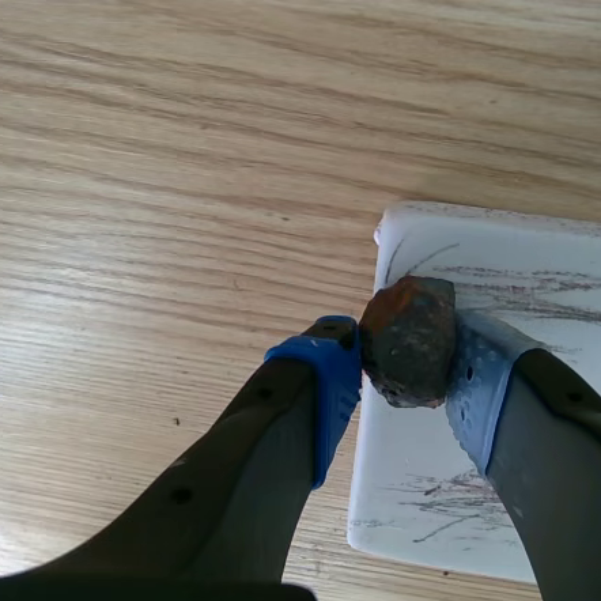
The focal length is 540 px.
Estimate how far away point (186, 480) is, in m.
0.080
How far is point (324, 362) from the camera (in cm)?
11.3
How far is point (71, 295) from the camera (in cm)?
14.2
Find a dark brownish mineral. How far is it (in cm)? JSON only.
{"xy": [407, 325], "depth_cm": 12.5}
